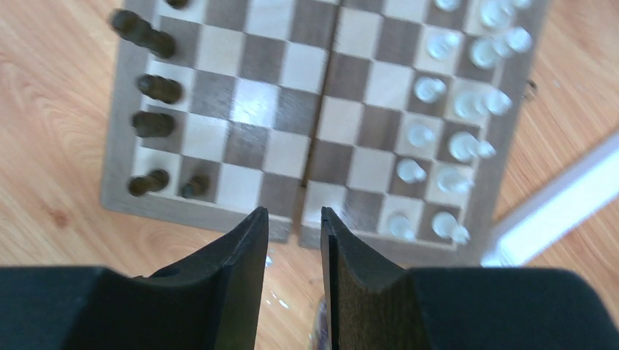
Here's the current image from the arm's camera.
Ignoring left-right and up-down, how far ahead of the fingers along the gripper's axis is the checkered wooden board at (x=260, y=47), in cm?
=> 12.5
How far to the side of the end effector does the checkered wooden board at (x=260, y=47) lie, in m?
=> 0.026 to the left
